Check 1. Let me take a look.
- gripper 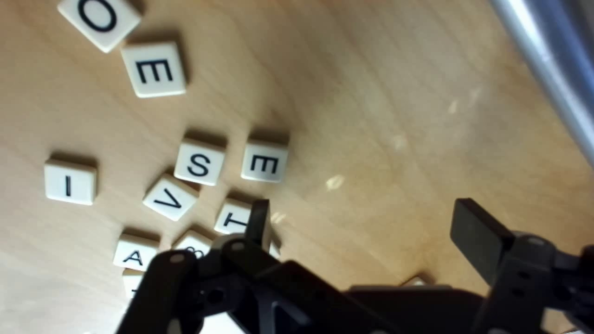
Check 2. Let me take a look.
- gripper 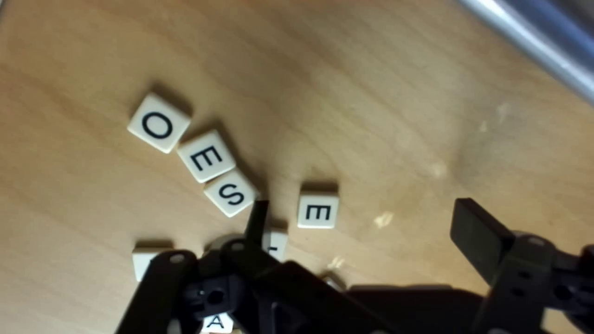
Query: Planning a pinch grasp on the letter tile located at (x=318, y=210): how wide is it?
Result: Around 0.7 inches.
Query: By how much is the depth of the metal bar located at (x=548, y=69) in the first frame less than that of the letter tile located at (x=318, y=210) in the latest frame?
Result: 1.4 inches.
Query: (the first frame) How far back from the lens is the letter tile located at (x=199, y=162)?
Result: Around 5.7 inches.
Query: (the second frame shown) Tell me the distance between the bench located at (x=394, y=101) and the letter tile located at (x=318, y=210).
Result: Around 2.3 inches.
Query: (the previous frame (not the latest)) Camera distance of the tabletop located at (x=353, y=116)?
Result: Around 5.7 inches.
